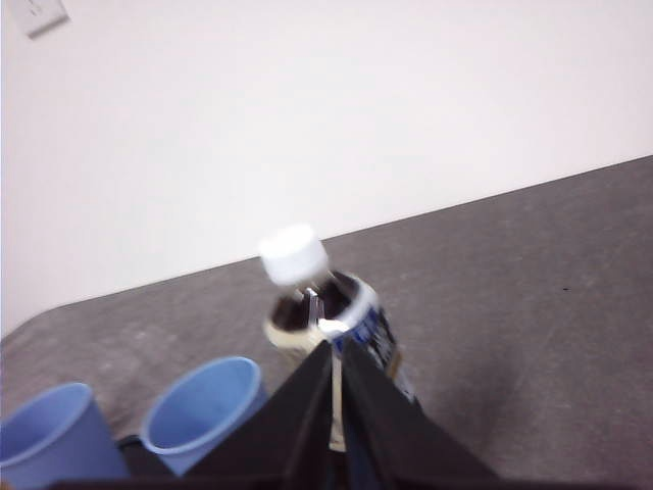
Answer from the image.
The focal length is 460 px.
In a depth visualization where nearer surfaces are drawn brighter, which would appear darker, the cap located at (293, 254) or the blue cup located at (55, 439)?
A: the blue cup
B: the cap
A
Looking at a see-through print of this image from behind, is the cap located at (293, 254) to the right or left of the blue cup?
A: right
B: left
B
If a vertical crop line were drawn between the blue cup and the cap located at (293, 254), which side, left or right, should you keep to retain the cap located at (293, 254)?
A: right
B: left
A
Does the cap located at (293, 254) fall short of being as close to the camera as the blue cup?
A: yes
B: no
B
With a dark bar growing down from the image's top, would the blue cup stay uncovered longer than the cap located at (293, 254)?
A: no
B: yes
B
